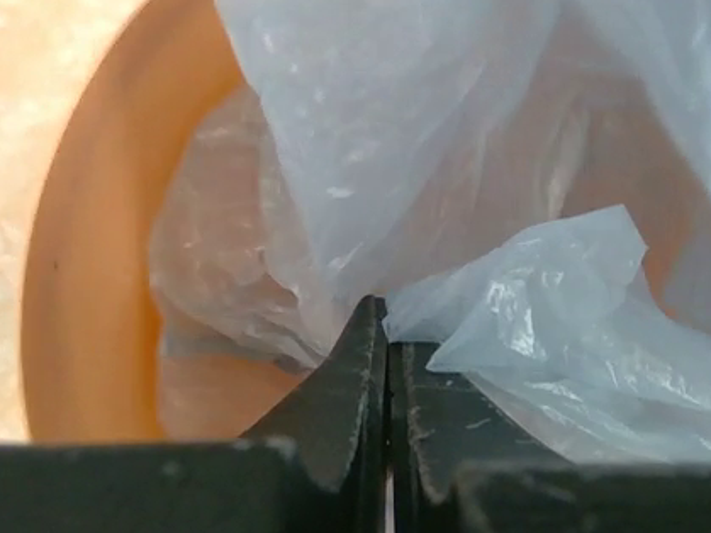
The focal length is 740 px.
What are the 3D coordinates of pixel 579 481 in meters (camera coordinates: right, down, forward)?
(0.010, 0.010, 0.033)

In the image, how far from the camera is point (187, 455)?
0.114 ft

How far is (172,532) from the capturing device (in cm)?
3.3

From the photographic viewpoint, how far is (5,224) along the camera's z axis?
408 mm

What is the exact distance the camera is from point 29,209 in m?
0.409

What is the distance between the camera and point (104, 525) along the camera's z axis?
33 millimetres

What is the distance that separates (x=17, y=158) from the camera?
411 mm

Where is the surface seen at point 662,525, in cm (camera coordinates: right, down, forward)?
(1.3, 1.1, 3.2)

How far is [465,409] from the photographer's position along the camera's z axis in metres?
0.091

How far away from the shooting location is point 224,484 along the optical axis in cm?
3.4

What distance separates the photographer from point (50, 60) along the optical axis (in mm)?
417
